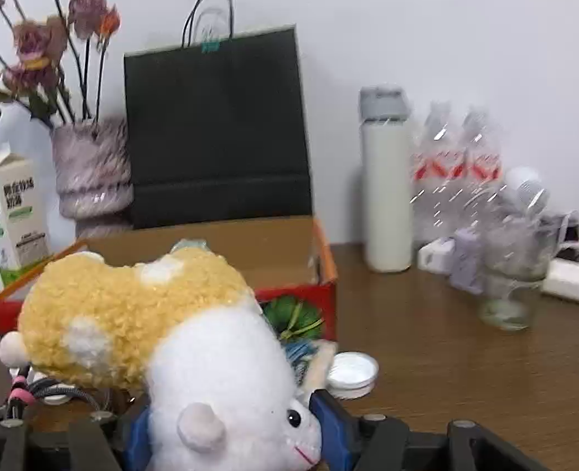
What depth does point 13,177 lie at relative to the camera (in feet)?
1.58

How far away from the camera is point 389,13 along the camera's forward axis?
1.862 ft

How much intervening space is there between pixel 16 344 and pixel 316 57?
585mm

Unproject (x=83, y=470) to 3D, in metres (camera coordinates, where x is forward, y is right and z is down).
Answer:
(0.059, -0.037, 0.042)

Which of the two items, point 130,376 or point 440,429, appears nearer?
point 130,376

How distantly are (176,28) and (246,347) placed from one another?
0.62 metres

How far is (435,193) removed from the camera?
0.59 metres

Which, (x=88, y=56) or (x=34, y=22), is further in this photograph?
(x=88, y=56)

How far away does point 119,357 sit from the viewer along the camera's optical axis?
12.1 cm

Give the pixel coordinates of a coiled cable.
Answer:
(44,394)

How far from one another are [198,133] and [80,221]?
8.95 inches

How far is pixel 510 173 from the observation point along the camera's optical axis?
0.58 metres

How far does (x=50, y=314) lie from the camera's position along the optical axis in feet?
0.40

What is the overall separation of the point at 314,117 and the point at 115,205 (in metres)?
0.33

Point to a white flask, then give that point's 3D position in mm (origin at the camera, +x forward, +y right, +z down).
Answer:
(387, 183), at (494, 120, -65)

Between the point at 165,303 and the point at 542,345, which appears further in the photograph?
the point at 542,345

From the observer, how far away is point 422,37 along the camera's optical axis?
57.4cm

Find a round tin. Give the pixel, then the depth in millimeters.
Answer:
(353, 369), 288 millimeters

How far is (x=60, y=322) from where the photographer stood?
12.1 cm

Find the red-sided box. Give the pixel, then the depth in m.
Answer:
[304,300], 0.309 m

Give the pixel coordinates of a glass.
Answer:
[511,277]

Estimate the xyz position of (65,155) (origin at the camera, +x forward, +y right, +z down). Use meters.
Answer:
(0.532, -0.321, -0.128)
